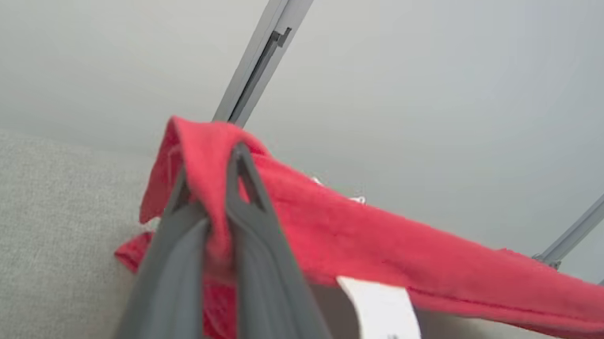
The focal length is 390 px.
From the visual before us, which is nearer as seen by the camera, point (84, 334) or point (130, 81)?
point (84, 334)

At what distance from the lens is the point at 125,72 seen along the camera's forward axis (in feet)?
1.870

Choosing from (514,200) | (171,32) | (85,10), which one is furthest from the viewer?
(514,200)

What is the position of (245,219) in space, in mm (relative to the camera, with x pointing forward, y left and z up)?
(79, 11, -10)

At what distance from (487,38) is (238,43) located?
1.549ft

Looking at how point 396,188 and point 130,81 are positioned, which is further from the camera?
point 396,188

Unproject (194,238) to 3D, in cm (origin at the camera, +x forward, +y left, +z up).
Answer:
(7.3, 2.0, -1.3)

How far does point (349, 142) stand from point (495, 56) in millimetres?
320

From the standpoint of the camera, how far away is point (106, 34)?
52.6 cm

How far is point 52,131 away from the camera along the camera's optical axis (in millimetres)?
580

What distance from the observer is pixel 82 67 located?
0.541 metres

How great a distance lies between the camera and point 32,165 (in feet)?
0.933

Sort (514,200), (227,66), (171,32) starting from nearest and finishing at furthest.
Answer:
(171,32) < (227,66) < (514,200)

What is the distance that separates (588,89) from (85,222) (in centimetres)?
105.0

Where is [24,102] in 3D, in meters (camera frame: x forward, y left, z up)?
(0.539, 0.433, 0.102)

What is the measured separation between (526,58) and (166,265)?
3.034 feet

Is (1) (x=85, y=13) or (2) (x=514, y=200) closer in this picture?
(1) (x=85, y=13)

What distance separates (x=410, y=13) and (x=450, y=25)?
89 millimetres

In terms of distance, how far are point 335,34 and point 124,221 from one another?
19.68 inches

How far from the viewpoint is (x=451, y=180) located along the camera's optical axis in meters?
0.976

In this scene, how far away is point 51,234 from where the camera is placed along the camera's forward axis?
24.1 cm

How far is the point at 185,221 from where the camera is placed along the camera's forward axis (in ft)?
0.252

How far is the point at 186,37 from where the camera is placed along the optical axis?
57.3cm
